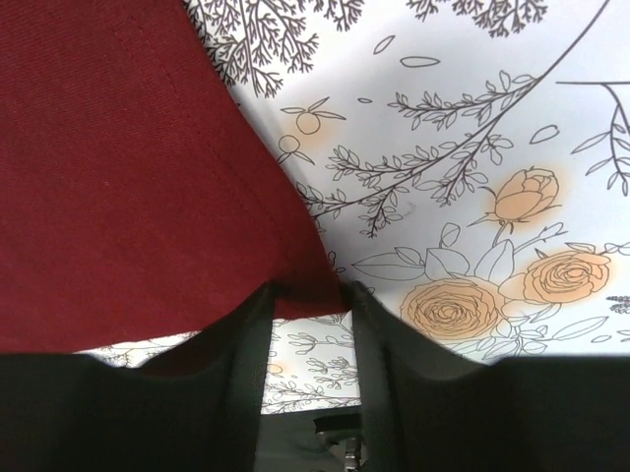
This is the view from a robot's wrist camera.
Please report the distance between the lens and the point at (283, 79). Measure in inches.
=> about 4.0 inches
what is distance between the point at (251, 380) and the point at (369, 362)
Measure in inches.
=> about 1.2 inches
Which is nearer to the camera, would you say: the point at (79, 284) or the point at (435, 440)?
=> the point at (435, 440)
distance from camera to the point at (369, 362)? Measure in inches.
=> about 3.9 inches
